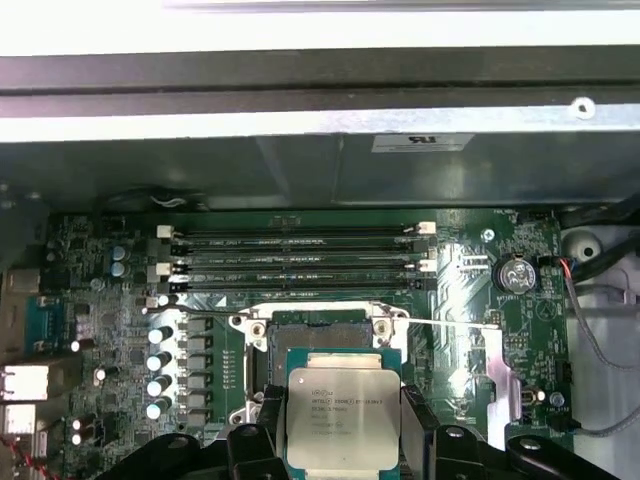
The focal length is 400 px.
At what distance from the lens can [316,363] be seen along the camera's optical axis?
150 mm

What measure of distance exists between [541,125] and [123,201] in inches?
7.03

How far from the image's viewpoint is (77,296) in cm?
22.8

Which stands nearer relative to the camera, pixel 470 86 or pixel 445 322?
pixel 470 86

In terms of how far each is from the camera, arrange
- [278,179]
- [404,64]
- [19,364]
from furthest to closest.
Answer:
[19,364] > [278,179] > [404,64]

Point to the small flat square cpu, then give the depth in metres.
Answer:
(342,414), 0.148 metres

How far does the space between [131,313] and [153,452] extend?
0.483 ft

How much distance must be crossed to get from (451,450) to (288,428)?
6.7 cm

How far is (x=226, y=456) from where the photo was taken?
0.104 metres

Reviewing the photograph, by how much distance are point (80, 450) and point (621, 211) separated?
0.305 meters

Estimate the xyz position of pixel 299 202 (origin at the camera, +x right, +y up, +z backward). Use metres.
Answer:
(-0.012, 0.023, -0.220)

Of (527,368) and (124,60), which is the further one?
(527,368)

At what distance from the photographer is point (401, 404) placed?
0.146 m

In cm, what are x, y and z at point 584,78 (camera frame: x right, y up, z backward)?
(5.6, 3.5, -8.2)

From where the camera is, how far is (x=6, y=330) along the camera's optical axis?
7.99 inches

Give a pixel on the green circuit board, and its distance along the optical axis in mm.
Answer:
(455,294), 228 mm

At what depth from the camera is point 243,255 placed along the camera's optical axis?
0.228m

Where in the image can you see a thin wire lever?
(450, 322)

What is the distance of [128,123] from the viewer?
84 mm

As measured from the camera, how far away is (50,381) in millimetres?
199
